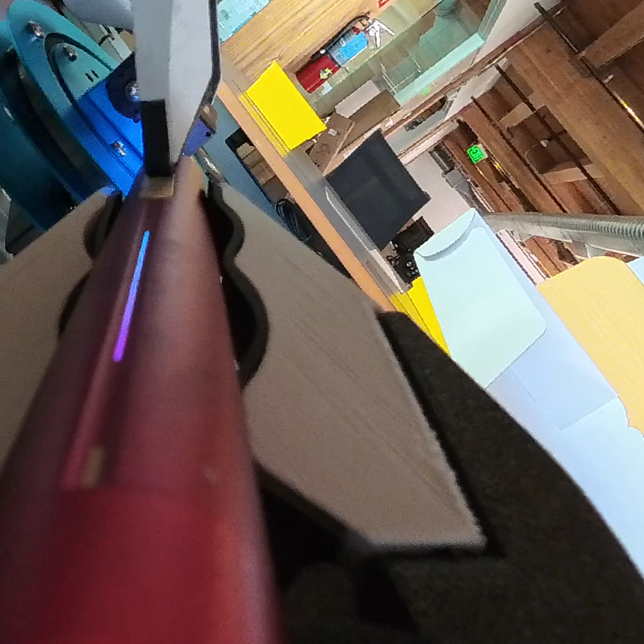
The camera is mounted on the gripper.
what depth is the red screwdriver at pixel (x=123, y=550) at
4.6 centimetres
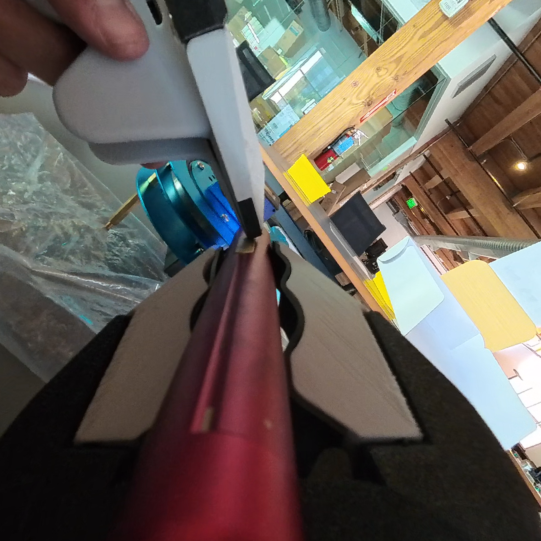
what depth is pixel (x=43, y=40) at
11.1 centimetres
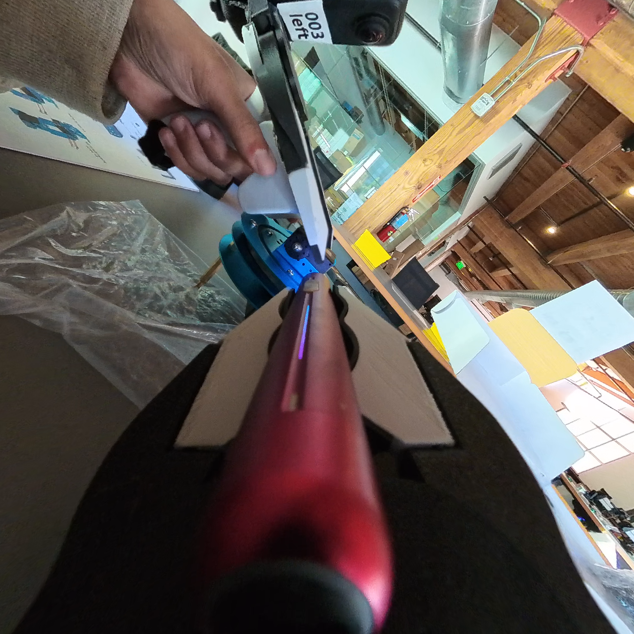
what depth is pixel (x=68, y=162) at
21.1 centimetres
